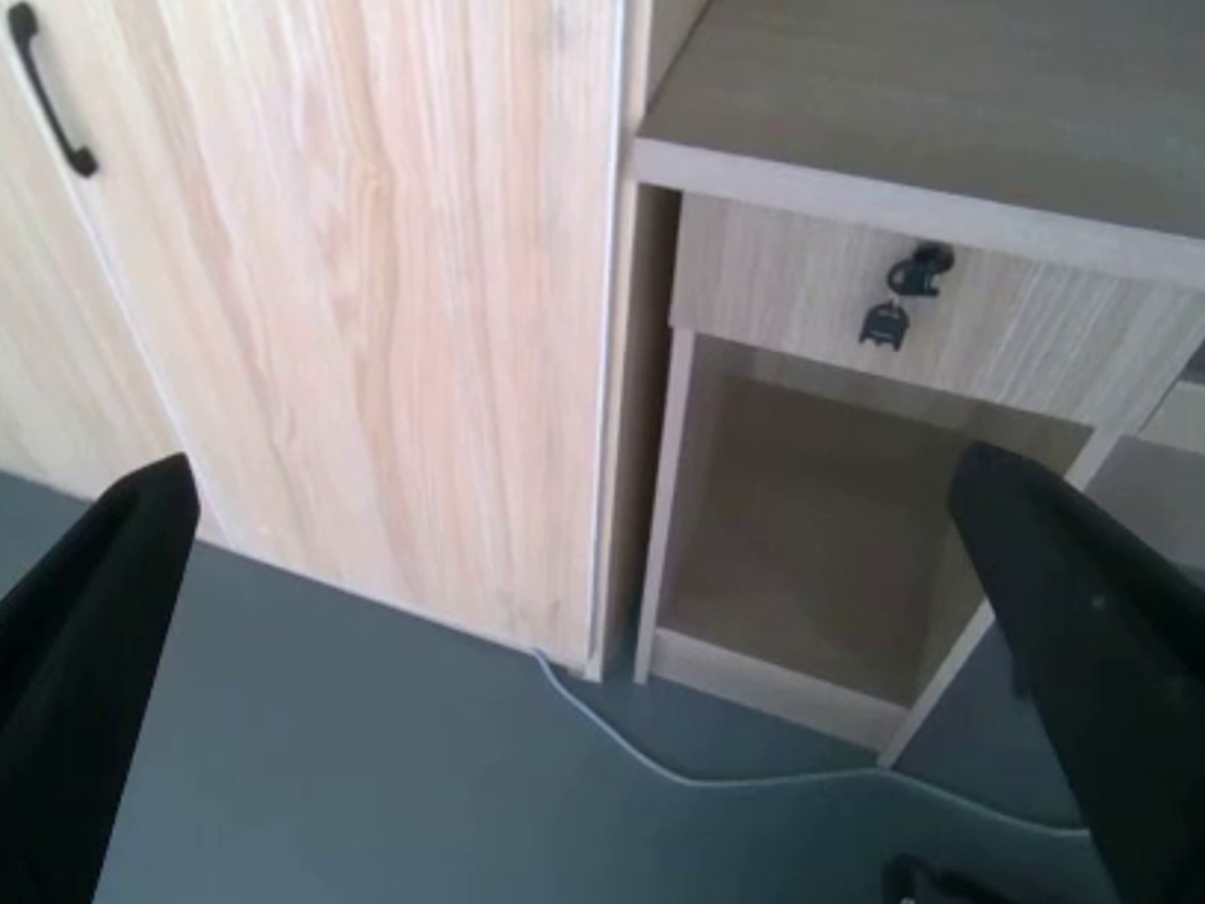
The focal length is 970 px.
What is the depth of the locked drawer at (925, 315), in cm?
56.5
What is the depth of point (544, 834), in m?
1.01
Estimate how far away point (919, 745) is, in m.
1.07
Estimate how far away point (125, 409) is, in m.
0.96
